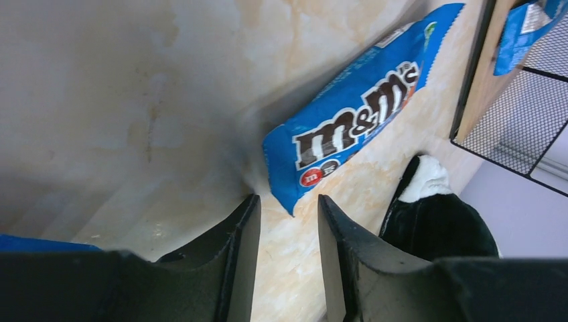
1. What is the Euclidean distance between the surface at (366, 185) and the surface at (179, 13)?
8.4 inches.
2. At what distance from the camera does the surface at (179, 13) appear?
3.2 inches.
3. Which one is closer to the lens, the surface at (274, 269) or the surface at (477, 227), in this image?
The surface at (274, 269).
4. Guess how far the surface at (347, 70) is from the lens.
5.5 inches.
